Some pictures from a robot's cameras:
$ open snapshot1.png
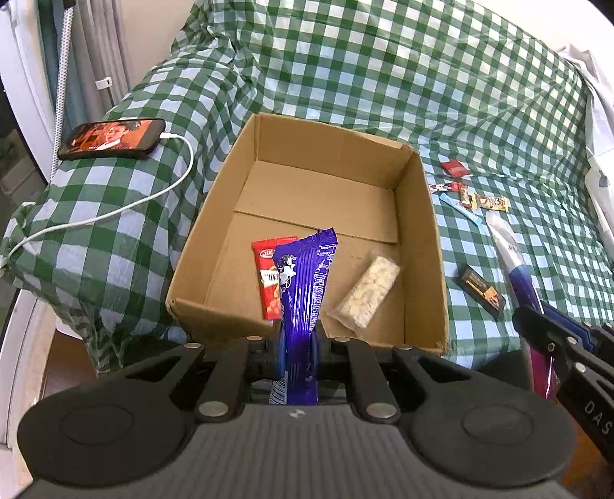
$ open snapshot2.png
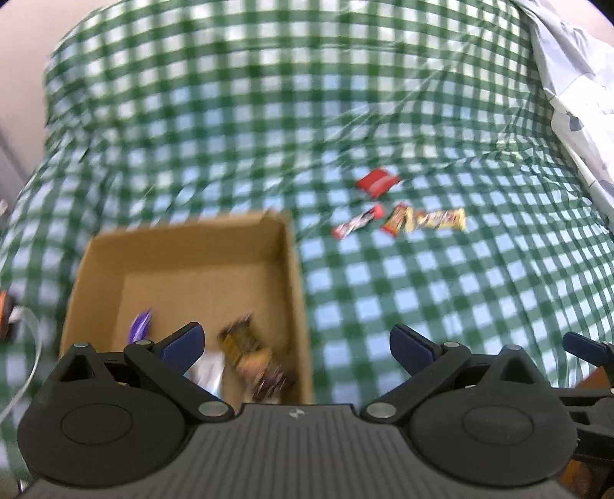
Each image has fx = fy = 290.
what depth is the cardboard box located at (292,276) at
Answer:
291 millimeters
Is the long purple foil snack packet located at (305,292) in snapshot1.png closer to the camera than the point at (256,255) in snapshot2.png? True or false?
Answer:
true
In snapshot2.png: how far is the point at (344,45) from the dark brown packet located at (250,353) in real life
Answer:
562 millimeters
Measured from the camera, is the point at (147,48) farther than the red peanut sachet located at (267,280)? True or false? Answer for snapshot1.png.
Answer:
true
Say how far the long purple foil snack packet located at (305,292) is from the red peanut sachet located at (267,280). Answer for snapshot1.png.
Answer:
228 millimeters
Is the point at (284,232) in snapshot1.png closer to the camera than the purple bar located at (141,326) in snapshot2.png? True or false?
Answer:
false
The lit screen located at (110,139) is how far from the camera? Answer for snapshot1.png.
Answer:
297 millimeters
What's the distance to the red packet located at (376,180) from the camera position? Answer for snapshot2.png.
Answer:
516 millimeters
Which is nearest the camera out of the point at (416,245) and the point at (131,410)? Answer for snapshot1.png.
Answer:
the point at (131,410)
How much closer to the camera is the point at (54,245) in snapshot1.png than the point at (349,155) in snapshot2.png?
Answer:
342 millimeters
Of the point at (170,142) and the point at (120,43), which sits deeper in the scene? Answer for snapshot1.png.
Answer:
the point at (120,43)
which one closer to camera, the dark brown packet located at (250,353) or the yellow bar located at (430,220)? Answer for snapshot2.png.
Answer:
the dark brown packet
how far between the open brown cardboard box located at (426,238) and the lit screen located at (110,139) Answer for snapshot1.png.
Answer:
442 millimeters
